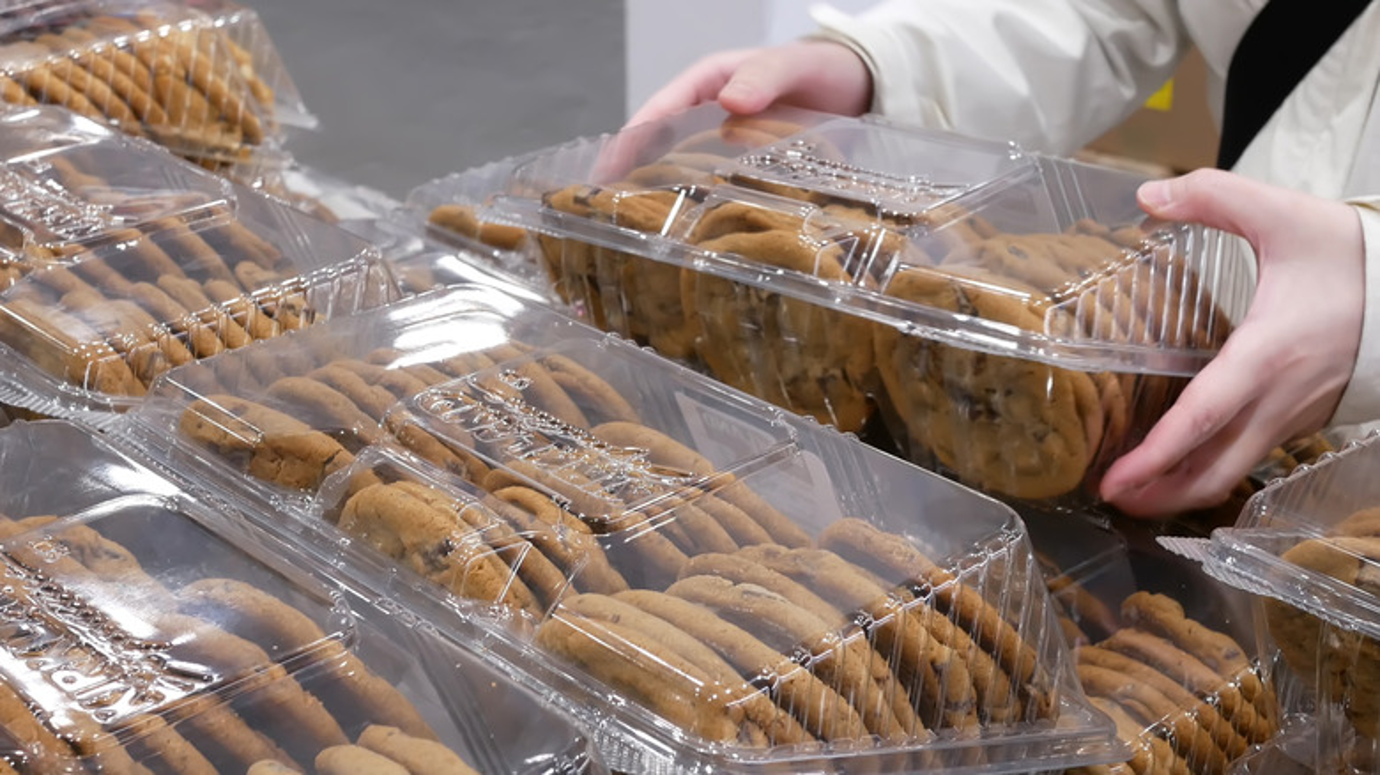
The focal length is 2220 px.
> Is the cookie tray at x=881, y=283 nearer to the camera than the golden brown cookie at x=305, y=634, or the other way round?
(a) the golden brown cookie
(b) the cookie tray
(a)
